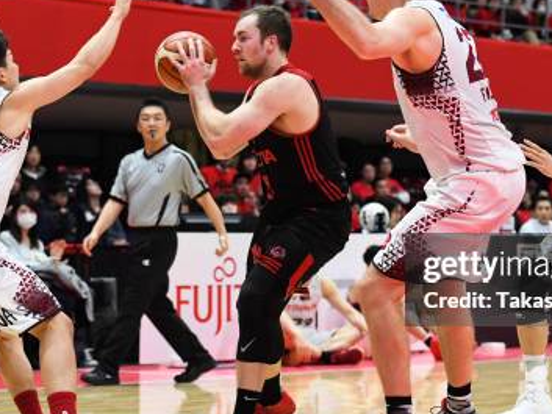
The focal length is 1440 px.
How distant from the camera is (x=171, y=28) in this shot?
17.3m

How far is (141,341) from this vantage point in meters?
14.2

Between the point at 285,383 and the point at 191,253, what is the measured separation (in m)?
2.54

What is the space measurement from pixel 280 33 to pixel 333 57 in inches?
479

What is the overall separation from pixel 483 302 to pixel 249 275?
7.99 m

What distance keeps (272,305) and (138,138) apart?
49.9 feet

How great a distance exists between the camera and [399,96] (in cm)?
659

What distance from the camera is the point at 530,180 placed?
22.5 m

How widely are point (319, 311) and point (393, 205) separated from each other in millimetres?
2473

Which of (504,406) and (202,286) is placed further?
(202,286)

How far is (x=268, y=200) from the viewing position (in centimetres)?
684

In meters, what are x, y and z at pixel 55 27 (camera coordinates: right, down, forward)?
(-2.49, -2.03, 16.29)

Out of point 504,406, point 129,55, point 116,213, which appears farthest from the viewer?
point 129,55

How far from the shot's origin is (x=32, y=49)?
52.9 feet

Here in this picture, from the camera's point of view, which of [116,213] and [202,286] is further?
[202,286]

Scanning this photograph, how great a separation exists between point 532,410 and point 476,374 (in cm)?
448

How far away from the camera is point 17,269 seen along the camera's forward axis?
6.46m

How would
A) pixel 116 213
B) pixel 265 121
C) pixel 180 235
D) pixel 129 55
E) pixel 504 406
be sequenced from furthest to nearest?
pixel 129 55
pixel 180 235
pixel 116 213
pixel 504 406
pixel 265 121

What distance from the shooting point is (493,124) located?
6.54 meters

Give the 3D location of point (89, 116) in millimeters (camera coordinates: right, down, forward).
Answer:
(-2555, -1246, 19827)

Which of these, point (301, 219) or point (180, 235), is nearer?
point (301, 219)

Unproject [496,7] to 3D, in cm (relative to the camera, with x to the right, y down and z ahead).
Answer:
(326, -296, 2113)

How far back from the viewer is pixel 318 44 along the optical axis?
18698 millimetres
